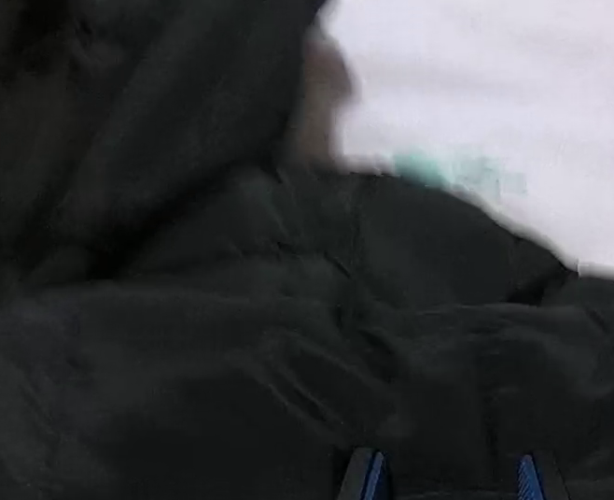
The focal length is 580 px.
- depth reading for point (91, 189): 197 mm.
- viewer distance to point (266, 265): 182 mm.
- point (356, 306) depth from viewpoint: 164 mm.
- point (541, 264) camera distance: 160 mm.
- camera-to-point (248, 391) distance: 152 mm.
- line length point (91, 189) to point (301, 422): 114 mm.
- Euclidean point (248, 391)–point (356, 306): 39 mm.
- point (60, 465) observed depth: 154 mm.
